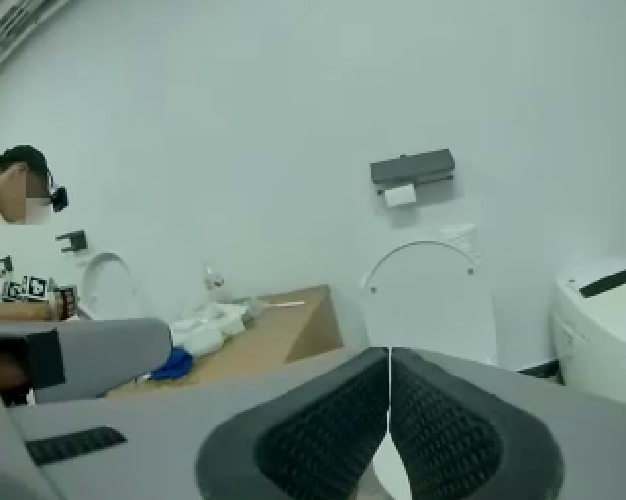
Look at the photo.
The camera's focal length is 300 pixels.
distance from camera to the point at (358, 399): 0.097 metres
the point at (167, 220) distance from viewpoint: 1.314 metres
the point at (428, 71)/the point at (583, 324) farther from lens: The point at (428, 71)
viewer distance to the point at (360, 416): 0.098 metres
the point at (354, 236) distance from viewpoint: 1.113 metres
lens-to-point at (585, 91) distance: 0.710 metres
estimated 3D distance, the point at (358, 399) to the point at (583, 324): 0.987 metres
